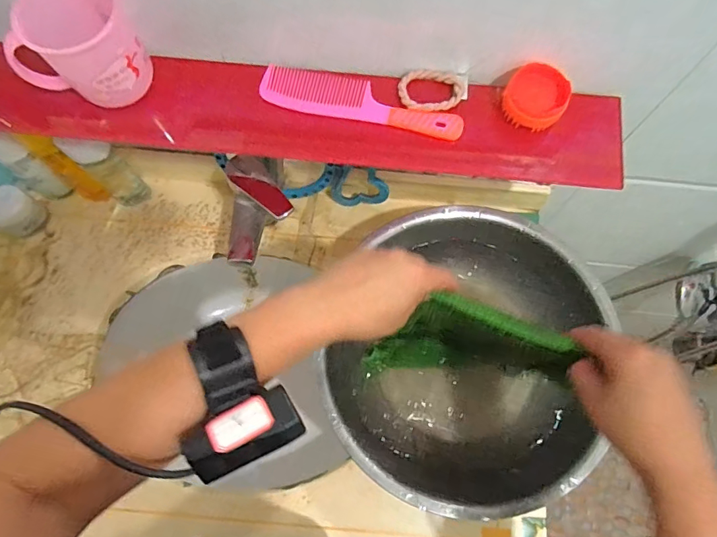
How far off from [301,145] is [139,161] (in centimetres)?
22.0

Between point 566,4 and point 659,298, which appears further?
point 659,298

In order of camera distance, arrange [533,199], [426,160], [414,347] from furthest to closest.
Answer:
[533,199] → [414,347] → [426,160]

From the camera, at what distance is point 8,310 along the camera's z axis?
2.078 feet

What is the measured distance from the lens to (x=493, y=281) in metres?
0.625

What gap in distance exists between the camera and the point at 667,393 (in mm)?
313

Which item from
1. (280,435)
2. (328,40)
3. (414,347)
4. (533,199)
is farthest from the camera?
(533,199)

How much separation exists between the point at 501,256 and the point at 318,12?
0.373m

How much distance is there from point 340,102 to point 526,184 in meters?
0.311

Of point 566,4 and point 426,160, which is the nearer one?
point 566,4

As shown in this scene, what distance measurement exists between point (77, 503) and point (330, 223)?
474mm

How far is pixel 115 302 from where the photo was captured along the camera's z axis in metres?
0.634

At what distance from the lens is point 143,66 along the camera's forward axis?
1.455ft

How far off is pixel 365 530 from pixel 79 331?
45.6 centimetres

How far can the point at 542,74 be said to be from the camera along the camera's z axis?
43.6 centimetres

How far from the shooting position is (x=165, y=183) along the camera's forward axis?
0.701 meters

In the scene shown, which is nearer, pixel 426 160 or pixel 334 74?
pixel 334 74

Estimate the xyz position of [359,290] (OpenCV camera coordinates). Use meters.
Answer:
(0.001, 0.016, 0.342)

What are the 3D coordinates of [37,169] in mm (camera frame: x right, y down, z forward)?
(-433, -133, 630)

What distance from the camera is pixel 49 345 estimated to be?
0.616 meters

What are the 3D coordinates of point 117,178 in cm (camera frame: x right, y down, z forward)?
(-33.3, -12.3, 64.3)

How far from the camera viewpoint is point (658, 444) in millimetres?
313

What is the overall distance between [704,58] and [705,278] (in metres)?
0.543
